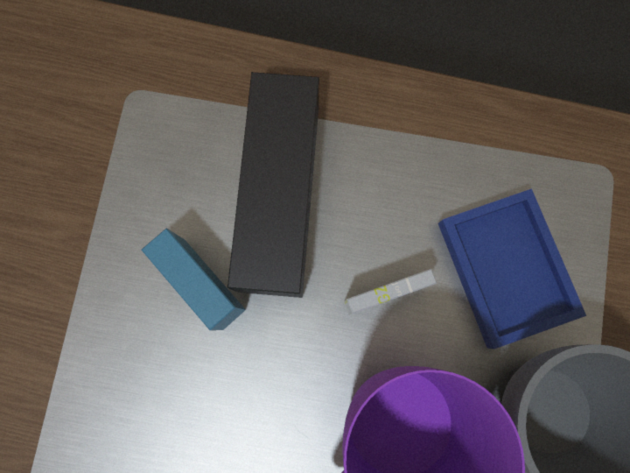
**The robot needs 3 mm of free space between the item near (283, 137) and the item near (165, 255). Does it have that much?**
Yep.

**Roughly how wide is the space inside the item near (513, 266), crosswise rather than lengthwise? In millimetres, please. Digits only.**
56

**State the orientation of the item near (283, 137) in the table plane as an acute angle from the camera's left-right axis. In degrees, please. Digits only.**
85

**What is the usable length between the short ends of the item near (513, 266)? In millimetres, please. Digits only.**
84

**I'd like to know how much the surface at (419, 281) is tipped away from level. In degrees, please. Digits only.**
0

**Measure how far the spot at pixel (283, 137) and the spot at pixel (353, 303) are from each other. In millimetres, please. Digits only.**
120

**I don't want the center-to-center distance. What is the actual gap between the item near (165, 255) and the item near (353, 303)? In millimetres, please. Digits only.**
71

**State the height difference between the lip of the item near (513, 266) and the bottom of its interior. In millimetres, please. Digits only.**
9

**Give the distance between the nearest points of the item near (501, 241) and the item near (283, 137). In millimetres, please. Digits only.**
96

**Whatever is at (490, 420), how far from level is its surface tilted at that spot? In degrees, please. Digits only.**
87

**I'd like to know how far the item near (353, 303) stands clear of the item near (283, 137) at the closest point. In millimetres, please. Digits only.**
30

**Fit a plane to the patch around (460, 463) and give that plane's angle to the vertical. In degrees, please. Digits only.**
6

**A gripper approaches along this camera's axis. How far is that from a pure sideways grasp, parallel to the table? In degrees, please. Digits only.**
80

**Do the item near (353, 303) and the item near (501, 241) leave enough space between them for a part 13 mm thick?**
Yep.

